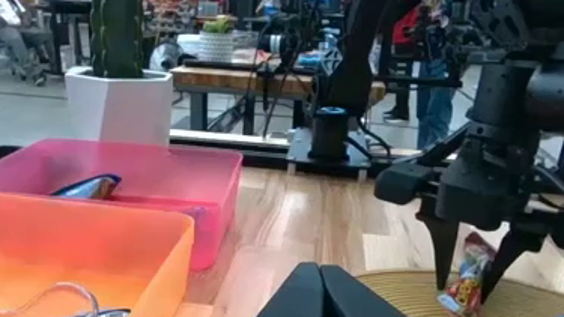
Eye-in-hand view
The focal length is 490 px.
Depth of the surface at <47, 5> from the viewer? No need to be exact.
4380 mm
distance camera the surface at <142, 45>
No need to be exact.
666 mm
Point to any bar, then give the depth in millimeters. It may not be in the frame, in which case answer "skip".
<470, 284>, 398 mm
